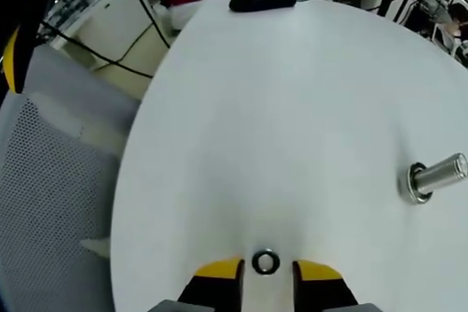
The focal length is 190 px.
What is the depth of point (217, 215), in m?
0.13
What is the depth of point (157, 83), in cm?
16.7
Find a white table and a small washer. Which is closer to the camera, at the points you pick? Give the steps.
White table: at (325, 96), depth ≈ 15.5 cm
Small washer: at (266, 263), depth ≈ 12.1 cm
Depths: 12.1 < 15.5
Closer: small washer
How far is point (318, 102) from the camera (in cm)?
15.3
